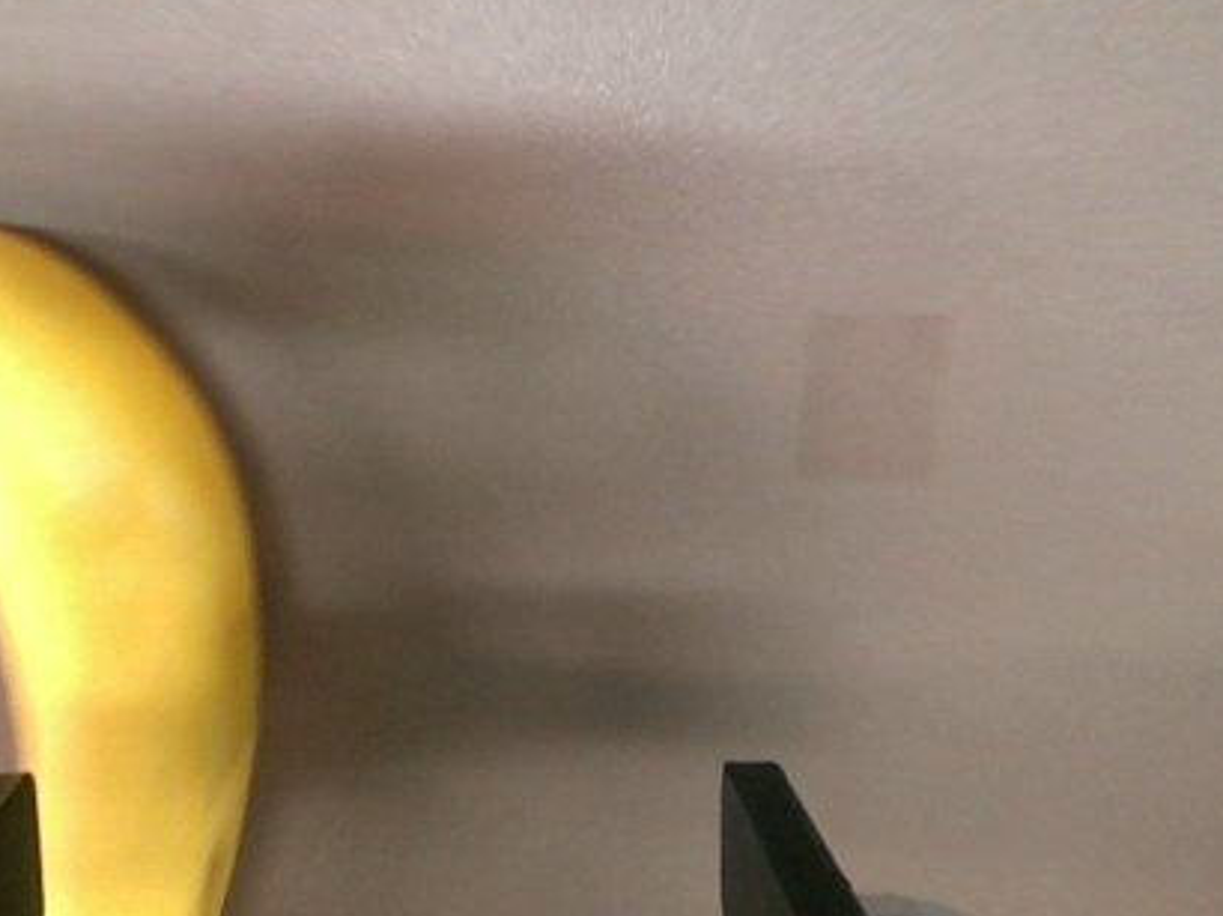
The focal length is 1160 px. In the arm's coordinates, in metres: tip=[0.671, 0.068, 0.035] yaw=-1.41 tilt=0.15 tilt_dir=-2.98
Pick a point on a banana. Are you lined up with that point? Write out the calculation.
Banana: pixel (79, 553)
Spot straight below the gripper: (401, 651)
Gap right in the picture ≈ -0.043 m
Gap up in the picture ≈ 0.033 m
Picture right, in the arm's axes = (cos(yaw), sin(yaw)) = (cos(-1.41), sin(-1.41)) = (0.160, -0.987)
Picture up, in the arm's axes = (-sin(yaw), cos(yaw)) = (0.987, 0.160)
Move = gap right × picture right + gap up × picture up = -0.043 × (0.160, -0.987) + 0.033 × (0.987, 0.160) = (0.026, 0.048) m
Goal = tip + move = (0.671, 0.068) + (0.026, 0.048) = (0.697, 0.116) m
Length of the move = √(0.026² + 0.048²) = 0.055 m
Lined up (within 0.02 m)? 0.055 ≥ 0.02, so no
